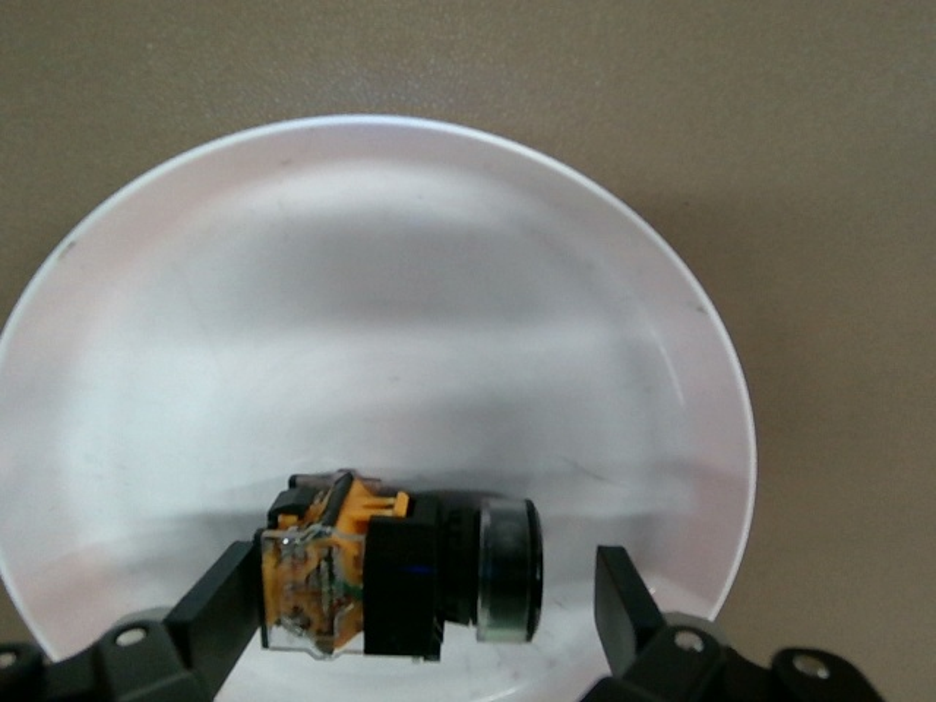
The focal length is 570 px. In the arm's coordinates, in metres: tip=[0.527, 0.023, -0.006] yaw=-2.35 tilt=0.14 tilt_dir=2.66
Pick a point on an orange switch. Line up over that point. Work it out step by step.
Orange switch: at (351, 563)
Going straight down, the gripper lands at: (434, 559)
Gap right in the picture ≈ -0.018 m
Gap up in the picture ≈ 0.020 m
Picture right, in the arm's axes = (cos(yaw), sin(yaw)) = (cos(-2.35), sin(-2.35)) = (-0.703, -0.711)
Picture up, in the arm's axes = (-sin(yaw), cos(yaw)) = (0.711, -0.703)
Move = gap right × picture right + gap up × picture up = -0.018 × (-0.703, -0.711) + 0.020 × (0.711, -0.703) = (0.027, -0.001) m
Goal = tip + move = (0.527, 0.023) + (0.027, -0.001) = (0.554, 0.022) m
Distance to move = √(0.027² + (-0.001)²) = 0.027 m
Lined up before the move (within 0.02 m)? 0.027 ≥ 0.02, so no
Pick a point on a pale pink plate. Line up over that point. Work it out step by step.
Pale pink plate: at (366, 293)
Going straight down, the gripper lands at: (434, 559)
Gap right in the picture ≈ -0.015 m
Gap up in the picture ≈ 0.078 m
Picture right, in the arm's axes = (cos(yaw), sin(yaw)) = (cos(-2.35), sin(-2.35)) = (-0.703, -0.711)
Picture up, in the arm's axes = (-sin(yaw), cos(yaw)) = (0.711, -0.703)
Move = gap right × picture right + gap up × picture up = -0.015 × (-0.703, -0.711) + 0.078 × (0.711, -0.703) = (0.066, -0.044) m
Goal = tip + move = (0.527, 0.023) + (0.066, -0.044) = (0.593, -0.021) m
Distance to move = √(0.066² + (-0.044)²) = 0.079 m
Lined up before the move (within 0.02 m)? 0.079 ≥ 0.02, so no
